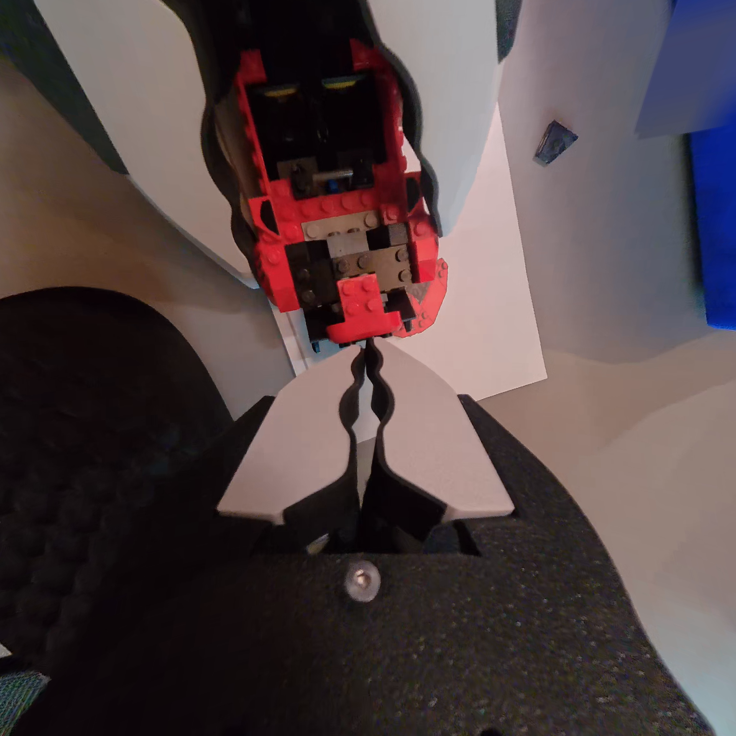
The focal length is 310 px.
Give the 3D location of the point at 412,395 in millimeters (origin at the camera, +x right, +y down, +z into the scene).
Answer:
(14, 8, 95)

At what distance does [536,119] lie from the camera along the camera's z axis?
0.147 metres

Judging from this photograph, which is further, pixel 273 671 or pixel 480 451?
pixel 480 451

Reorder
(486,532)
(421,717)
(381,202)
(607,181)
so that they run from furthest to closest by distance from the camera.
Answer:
(607,181) → (381,202) → (486,532) → (421,717)

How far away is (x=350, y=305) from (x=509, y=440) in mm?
75

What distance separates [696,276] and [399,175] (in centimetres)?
18.8

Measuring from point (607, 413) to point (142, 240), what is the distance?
260 millimetres

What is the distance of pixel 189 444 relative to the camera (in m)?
0.133

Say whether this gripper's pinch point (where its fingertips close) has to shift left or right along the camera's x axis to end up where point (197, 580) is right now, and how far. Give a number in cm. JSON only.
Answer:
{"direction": "left", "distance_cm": 2.6}

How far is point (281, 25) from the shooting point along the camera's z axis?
109 millimetres

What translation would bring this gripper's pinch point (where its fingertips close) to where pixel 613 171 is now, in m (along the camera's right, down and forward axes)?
(0.126, -0.090, 0.014)

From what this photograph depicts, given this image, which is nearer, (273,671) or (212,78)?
(273,671)

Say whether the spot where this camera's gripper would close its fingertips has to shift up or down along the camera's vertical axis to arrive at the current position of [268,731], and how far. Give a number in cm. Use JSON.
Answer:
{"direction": "down", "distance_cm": 5.3}

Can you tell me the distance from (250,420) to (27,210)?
0.132 metres

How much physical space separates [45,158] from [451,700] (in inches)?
7.87

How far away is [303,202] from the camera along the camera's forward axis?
0.122 meters

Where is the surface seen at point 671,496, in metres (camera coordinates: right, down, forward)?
(0.206, 0.088, 0.210)

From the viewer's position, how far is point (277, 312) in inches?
5.69

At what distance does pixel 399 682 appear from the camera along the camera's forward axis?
0.040m

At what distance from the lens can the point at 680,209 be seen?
168mm

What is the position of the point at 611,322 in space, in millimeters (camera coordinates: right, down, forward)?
(138, -26, 175)

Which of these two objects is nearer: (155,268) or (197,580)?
(197,580)

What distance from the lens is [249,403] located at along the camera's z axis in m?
0.152

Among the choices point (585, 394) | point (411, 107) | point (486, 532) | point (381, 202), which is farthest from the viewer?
point (585, 394)

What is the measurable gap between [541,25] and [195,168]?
0.552ft

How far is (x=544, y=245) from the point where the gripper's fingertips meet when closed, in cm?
10.8

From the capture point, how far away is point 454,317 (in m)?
0.160
